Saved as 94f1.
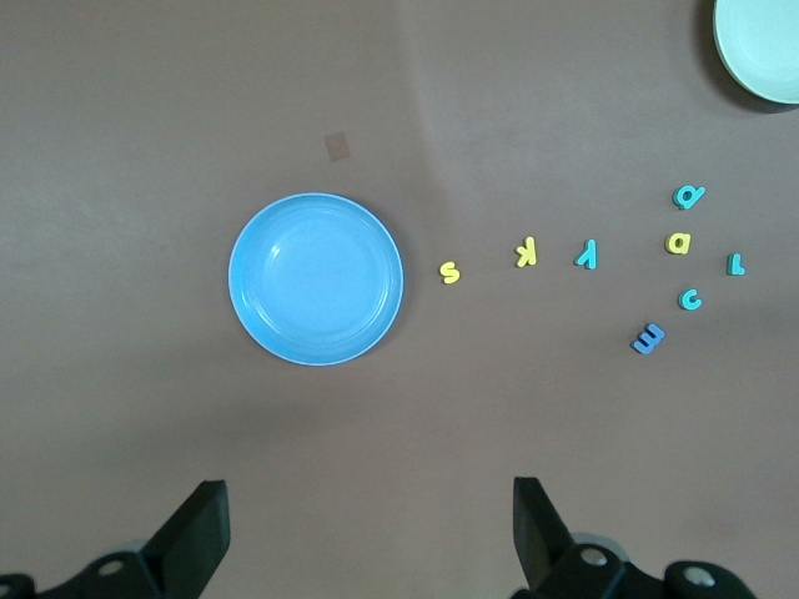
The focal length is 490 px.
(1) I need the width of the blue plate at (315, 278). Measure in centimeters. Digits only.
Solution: 19.9
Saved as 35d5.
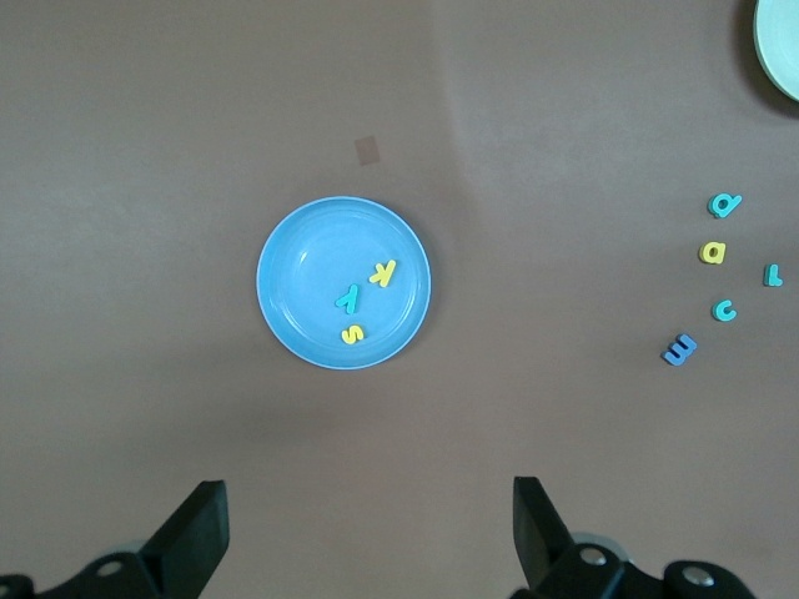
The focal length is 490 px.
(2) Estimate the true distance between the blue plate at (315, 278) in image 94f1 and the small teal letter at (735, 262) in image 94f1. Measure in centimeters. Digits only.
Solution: 50.8
